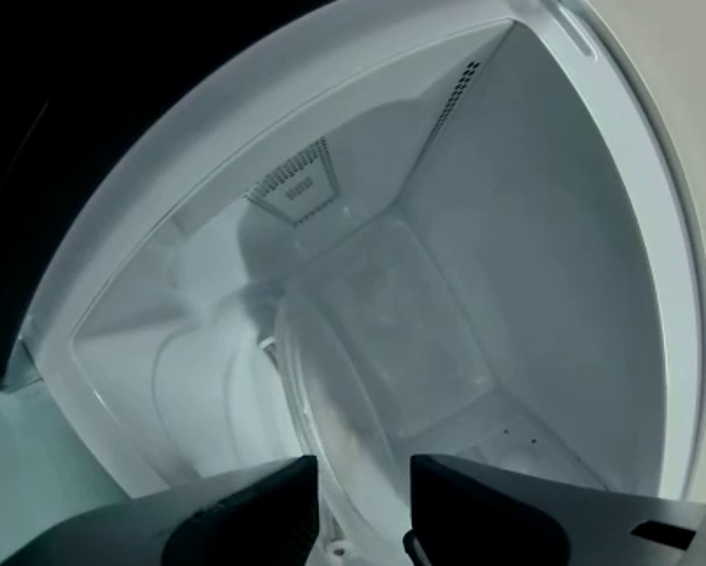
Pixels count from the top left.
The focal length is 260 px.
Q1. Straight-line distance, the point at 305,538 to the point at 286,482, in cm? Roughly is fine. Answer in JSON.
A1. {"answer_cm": 4}

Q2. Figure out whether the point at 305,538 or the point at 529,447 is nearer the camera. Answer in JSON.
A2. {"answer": "point at 305,538"}

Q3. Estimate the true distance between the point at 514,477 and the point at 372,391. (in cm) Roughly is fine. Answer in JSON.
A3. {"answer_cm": 29}

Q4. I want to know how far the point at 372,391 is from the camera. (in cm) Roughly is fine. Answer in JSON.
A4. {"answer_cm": 33}

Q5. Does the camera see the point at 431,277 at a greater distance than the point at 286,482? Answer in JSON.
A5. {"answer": true}

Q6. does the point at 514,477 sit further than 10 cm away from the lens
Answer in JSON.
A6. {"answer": false}

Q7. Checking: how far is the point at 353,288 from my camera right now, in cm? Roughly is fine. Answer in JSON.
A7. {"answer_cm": 32}

